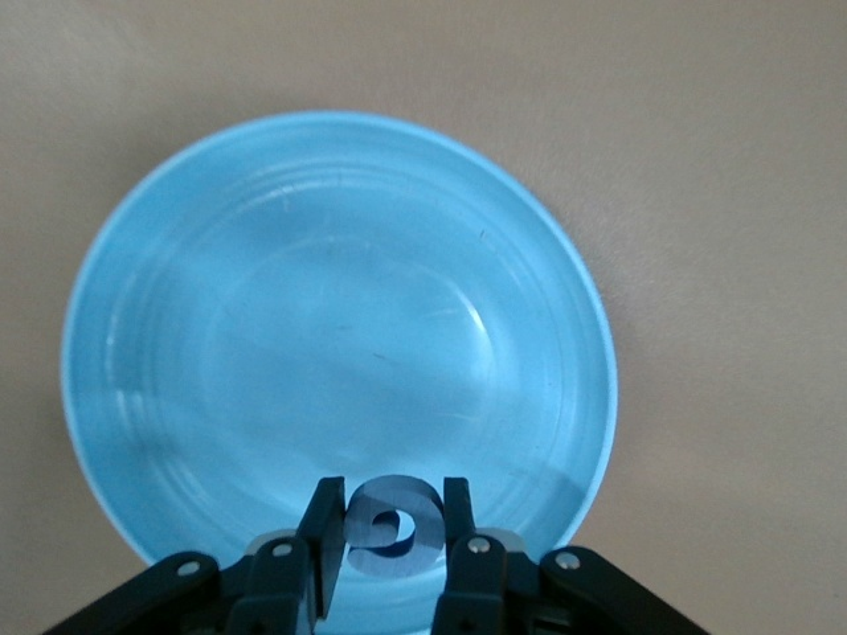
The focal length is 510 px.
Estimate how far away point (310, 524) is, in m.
0.130
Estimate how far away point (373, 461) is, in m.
0.202
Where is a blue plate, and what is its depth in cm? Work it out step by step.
Pixel: (331, 331)
Edges: (63, 343), (611, 334)
Size in the image = √((611 - 63)² + (343 - 334)²) = 548 px
Physical size ≈ 19.0 cm
Depth = focal length × physical size / size in the image = 510 × 19.0 / 548 = 17.7 cm
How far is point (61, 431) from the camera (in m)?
0.213
